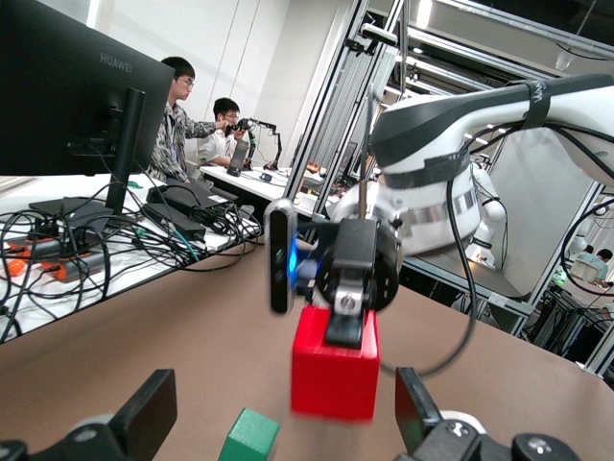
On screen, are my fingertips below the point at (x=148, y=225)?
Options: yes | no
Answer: yes
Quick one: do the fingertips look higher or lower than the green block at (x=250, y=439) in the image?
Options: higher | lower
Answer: higher
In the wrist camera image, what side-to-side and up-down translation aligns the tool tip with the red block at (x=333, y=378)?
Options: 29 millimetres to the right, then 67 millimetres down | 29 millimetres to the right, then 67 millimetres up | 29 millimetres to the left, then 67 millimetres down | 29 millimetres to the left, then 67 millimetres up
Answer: 29 millimetres to the right, then 67 millimetres down
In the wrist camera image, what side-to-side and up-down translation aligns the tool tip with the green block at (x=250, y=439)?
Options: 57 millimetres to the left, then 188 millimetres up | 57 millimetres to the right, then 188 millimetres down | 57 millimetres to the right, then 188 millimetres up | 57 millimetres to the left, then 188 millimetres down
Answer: 57 millimetres to the left, then 188 millimetres down
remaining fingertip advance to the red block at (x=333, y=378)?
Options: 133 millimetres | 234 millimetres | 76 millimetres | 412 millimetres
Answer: 133 millimetres
